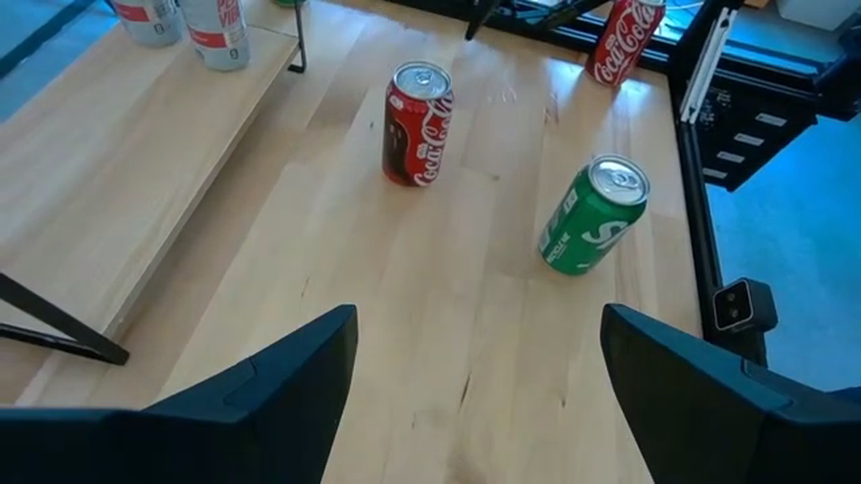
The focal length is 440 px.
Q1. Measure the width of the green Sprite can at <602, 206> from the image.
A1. 60 mm

